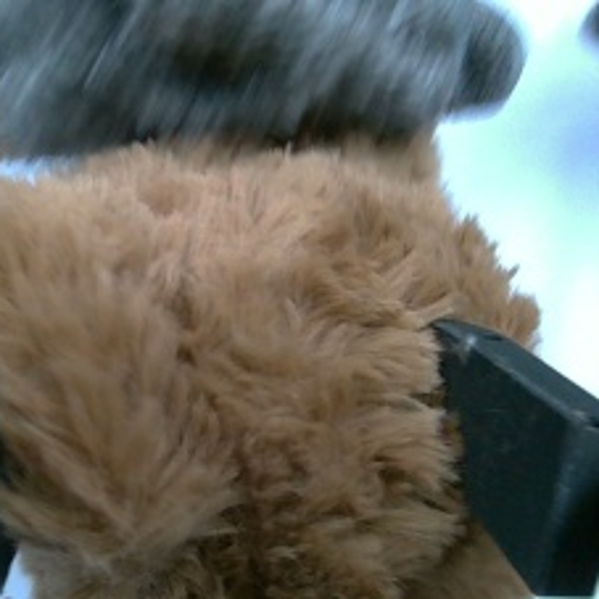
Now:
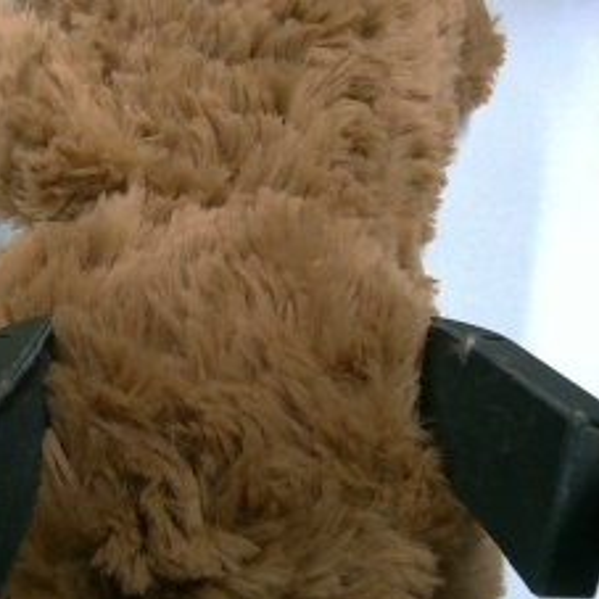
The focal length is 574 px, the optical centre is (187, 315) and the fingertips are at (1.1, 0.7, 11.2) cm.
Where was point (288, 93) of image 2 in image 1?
[247, 291]
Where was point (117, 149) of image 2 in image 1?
[137, 314]
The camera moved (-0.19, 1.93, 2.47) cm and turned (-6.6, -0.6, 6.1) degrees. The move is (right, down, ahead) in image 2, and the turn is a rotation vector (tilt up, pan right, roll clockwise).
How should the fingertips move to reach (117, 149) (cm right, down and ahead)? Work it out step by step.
Match in image 1: (137, 314)
Lens distortion: small
With the camera's turn undone = (137, 314) rotated by (6.6, 0.6, -6.1) degrees = (139, 253)
Shift in y = 253 − 149 = 104 px
Pixels from centre = 253 − 315 = -62 px
Depth = (focal length × move down − pixels from centre × move ahead) ÷ shift = (574 × 1.93 − (-62) × 2.47) ÷ 104 = (1107.82 − (-153.14)) ÷ 104 = 1260.96 ÷ 104 = 12.1 cm
Right of the camera = (x − centre x) × depth ÷ focal length = (117 − 187) × 12.1 ÷ 574 = -1.5 cm
Down from the camera = (y − centre y) × depth ÷ focal length = (149 − 315) × 12.1 ÷ 574 = -3.5 cm
From the fingertips = (right, down, depth) − fingertips = (-1.5, -3.5, 12.1) − (1.1, 0.7, 11.2) = (-2.6, -4.2, 0.9) cm
If I closed now, would that point be between the fingertips? no
